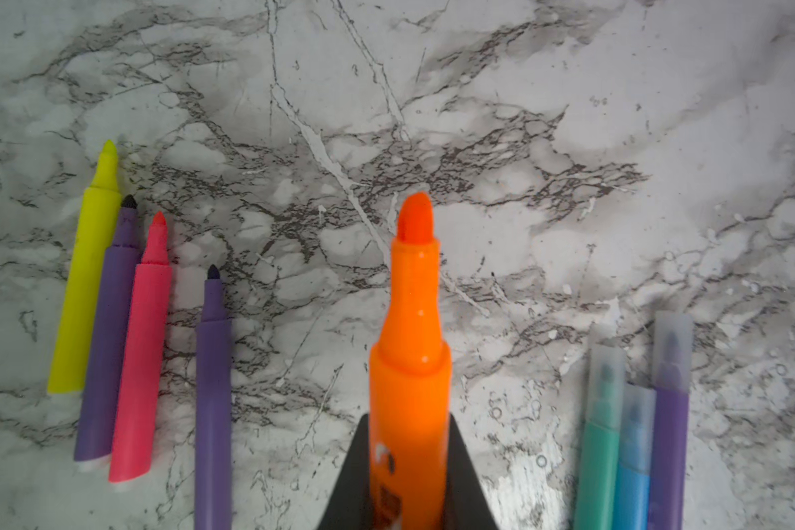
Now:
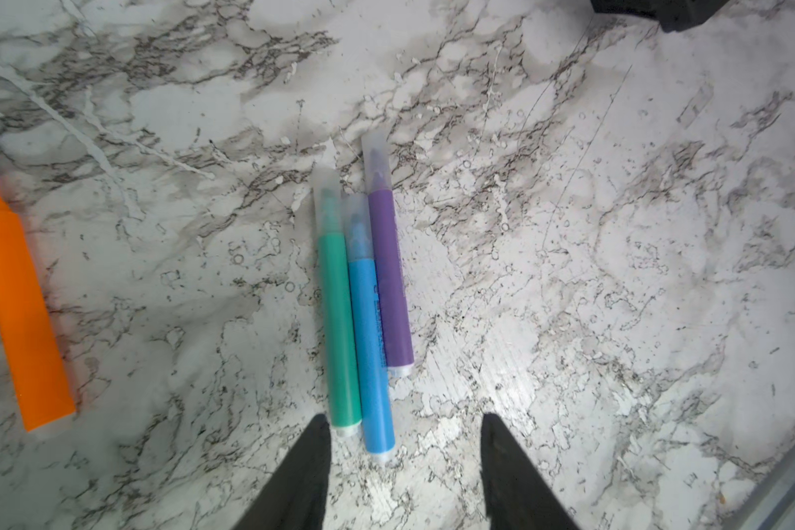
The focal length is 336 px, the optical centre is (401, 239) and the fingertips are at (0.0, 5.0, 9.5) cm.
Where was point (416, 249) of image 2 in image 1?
[692, 462]
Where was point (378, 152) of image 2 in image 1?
[678, 339]
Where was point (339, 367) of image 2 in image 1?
out of view
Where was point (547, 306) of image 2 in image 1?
out of view
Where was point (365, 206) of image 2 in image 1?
[651, 405]
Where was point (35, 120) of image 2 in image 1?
[348, 219]
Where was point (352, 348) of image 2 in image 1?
out of view
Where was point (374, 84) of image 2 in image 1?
[681, 239]
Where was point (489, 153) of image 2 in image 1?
out of view
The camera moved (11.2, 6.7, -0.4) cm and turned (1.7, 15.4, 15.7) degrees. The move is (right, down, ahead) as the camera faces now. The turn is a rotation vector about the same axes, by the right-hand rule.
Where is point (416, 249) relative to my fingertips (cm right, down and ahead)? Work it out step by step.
Match in image 1: (692, 462)
Lens distortion: small
With the camera's turn undone = (692, 462) rotated by (-1.7, -15.4, -15.7) degrees = (604, 372)
Shift in x = 604 - 416 = 188 px
Pixels from centre = 604 - 401 = 203 px
Depth = (focal length × move right - pixels from centre × move ahead) / shift = (336 × 11.2 - 203 × (-0.4)) / 188 = (3763.2 - (-81.2)) / 188 = 3844.4 / 188 = 20.4 cm
Right of the camera = (x - centre x) × depth / focal length = (416 - 401) × 20.4 / 336 = 0.9 cm
Down from the camera = (y - centre y) × depth / focal length = (249 - 239) × 20.4 / 336 = 0.6 cm
From the fingertips = (right, down, depth) - fingertips = (0.9, 0.6, 20.4) - (0.0, 5.0, 9.5) = (0.9, -4.4, 10.9) cm
If I closed now, would that point be between the fingertips? no
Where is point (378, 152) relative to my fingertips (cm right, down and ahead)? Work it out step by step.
Match in image 1: (678, 339)
Lens distortion: small
With the camera's turn undone = (678, 339) rotated by (-1.7, -15.4, -15.7) degrees = (567, 277)
Shift in x = 567 - 378 = 189 px
Pixels from centre = 567 - 401 = 166 px
Depth = (focal length × move right - pixels from centre × move ahead) / shift = (336 × 11.2 - 166 × (-0.4)) / 189 = (3763.2 - (-66.4)) / 189 = 3829.6 / 189 = 20.3 cm
Right of the camera ≈ -1.4 cm
Down from the camera ≈ -4.9 cm
From the fingertips = (right, down, depth) - fingertips = (-1.4, -4.9, 20.3) - (0.0, 5.0, 9.5) = (-1.4, -9.9, 10.8) cm
If I closed now, would that point be between the fingertips? no
